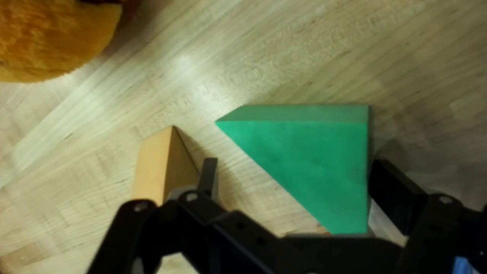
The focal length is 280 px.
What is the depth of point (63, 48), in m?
0.15
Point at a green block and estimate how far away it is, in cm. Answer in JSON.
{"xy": [315, 164], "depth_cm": 13.5}
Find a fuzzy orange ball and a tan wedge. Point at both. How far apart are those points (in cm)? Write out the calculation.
Fuzzy orange ball: pixel (50, 38), depth ≈ 13.8 cm
Tan wedge: pixel (163, 164), depth ≈ 18.3 cm
Gap in the image plane ≈ 7.9 cm
Depth gap = 18.3 − 13.8 = 4.5 cm
Total distance = √(gap in the image plane² + depth gap²) = √(7.9² + 4.5²) = 9.1 cm
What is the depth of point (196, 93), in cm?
19.0
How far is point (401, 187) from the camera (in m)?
0.13
